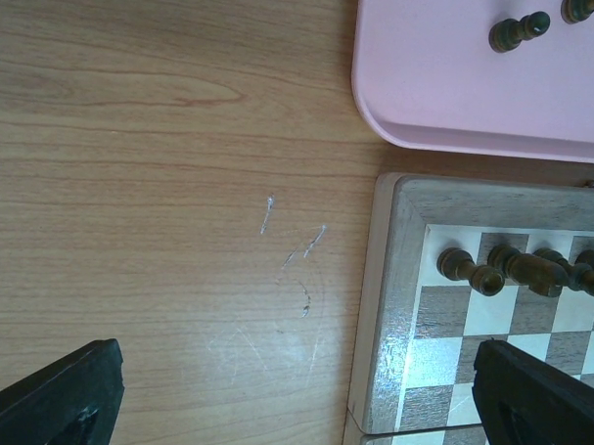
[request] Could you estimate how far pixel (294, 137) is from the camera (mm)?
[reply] 192 mm.
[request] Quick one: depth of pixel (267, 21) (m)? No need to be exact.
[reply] 0.18 m.
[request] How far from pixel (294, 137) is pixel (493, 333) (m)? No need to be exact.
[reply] 0.16 m.
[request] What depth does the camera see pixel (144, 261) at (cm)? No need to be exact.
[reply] 19 cm.
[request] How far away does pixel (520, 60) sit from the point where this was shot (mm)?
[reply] 208 mm.
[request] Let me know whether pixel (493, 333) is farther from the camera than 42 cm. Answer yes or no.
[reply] No.
